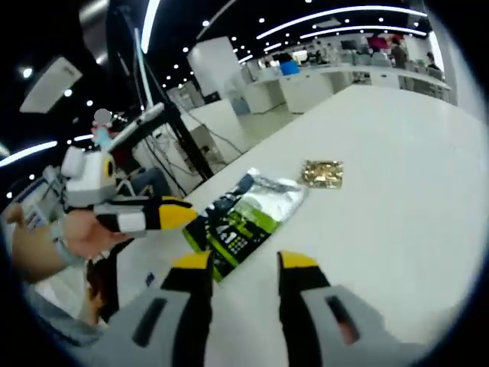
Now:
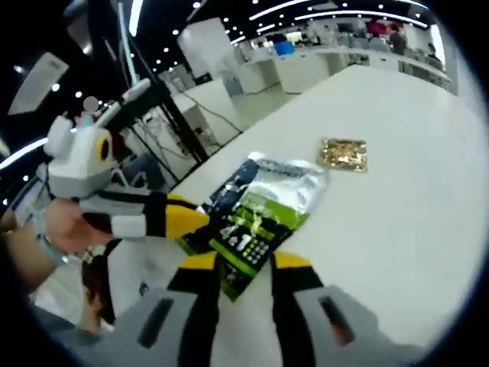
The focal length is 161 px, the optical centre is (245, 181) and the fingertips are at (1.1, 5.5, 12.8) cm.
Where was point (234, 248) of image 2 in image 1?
[223, 241]
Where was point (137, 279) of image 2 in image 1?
[144, 272]
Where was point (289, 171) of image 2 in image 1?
[275, 187]
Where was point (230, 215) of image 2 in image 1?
[225, 218]
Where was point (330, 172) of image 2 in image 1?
[307, 189]
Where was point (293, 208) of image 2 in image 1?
[271, 216]
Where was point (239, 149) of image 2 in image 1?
[239, 169]
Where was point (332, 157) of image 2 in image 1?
[311, 177]
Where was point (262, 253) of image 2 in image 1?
[242, 247]
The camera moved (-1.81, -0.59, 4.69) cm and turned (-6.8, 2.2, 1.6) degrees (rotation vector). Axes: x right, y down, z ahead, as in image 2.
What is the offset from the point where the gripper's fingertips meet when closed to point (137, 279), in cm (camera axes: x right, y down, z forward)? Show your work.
Match in image 1: (144, 272)
Lens distortion: too large to triangulate
Depth by eye ≈ 14.3 cm
Right of the camera ≈ -13.8 cm
Down from the camera ≈ 12.6 cm
From the fingertips = (right, down, depth) − fingertips = (-13.8, 12.6, 14.3) − (1.1, 5.5, 12.8) = (-14.9, 7.1, 1.5) cm
Would closing now pinch that exact spot? no
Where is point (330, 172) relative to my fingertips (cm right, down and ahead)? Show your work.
Match in image 1: (307, 189)
Lens distortion: too large to triangulate
Depth by eye ≈ 16.0 cm
Right of the camera ≈ 9.4 cm
Down from the camera ≈ -1.0 cm
From the fingertips = (right, down, depth) − fingertips = (9.4, -1.0, 16.0) − (1.1, 5.5, 12.8) = (8.3, -6.5, 3.2) cm
Would closing now pinch that exact spot? no
